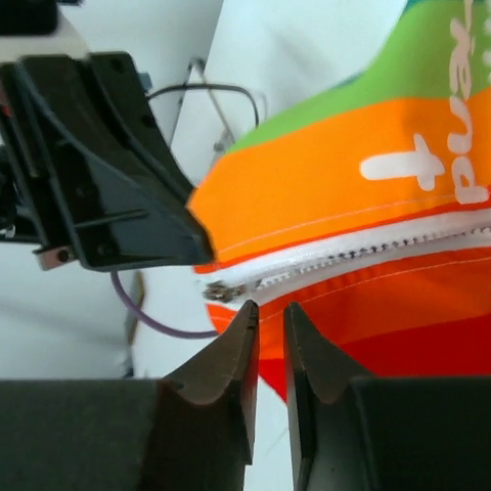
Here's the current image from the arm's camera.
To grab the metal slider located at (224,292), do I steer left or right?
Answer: Left.
